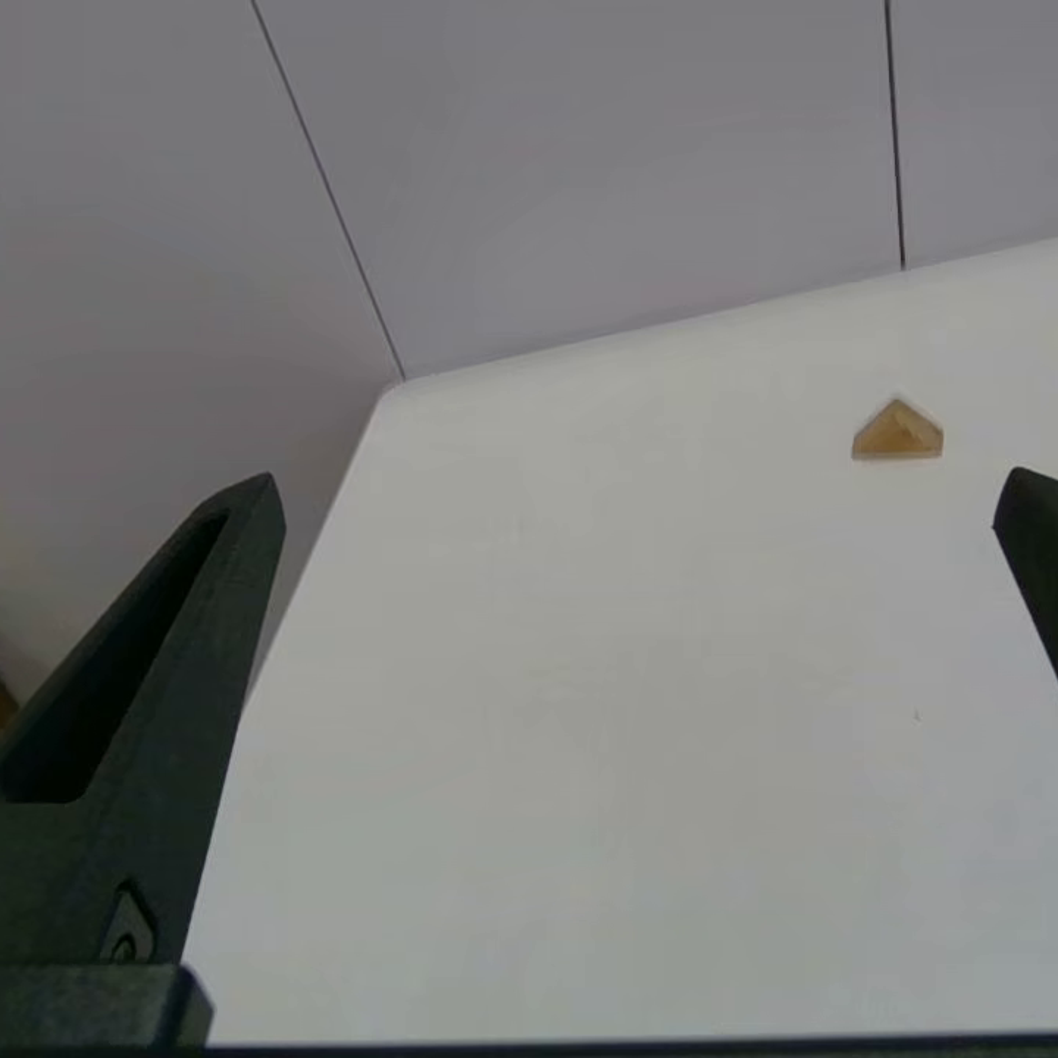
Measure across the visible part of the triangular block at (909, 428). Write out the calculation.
Actual size: about 4.1 cm
Endpoints: (860, 430), (938, 427)
Size in pixels = sqrt((938 - 860)^2 + (430 - 427)^2) = 78 px
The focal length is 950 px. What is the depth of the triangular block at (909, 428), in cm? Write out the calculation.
Distance from the camera = focal length * actual size / size in pixels = 950 * 4.1 / 78 = 49.9 cm
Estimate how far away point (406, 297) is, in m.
0.740
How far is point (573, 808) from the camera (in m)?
0.385
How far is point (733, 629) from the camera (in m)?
0.447
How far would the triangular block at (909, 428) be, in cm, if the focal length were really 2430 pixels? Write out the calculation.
Distance from the camera = focal length * actual size / size in pixels = 2430 * 4.1 / 78 = 127.7 cm
